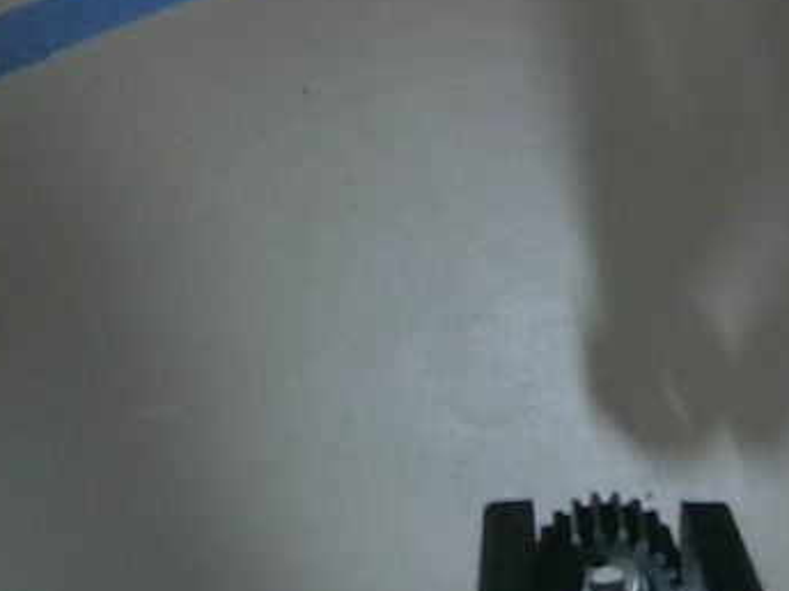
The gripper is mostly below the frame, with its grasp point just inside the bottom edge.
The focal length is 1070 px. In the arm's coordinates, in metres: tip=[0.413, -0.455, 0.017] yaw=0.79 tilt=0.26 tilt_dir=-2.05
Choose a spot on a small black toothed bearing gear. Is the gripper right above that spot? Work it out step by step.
Small black toothed bearing gear: pixel (611, 562)
Where the gripper would land: (606, 569)
Offset right in the image: about 0.001 m
Offset up in the image: about 0.002 m
Image right, in the arm's axes = (cos(yaw), sin(yaw)) = (cos(0.79), sin(0.79)) = (0.704, 0.710)
Image up, in the arm's axes = (-sin(yaw), cos(yaw)) = (-0.710, 0.704)
Move = offset right * image right + offset up * image up = 0.001 * (0.704, 0.710) + 0.002 * (-0.710, 0.704) = (-0.001, 0.002) m
Target = tip + move = (0.413, -0.455) + (-0.001, 0.002) = (0.412, -0.453) m
Length of the move = sqrt((-0.001)^2 + 0.002^2) = 0.002 m
Lined up (within 0.02 m)? 0.002 < 0.02, so yes
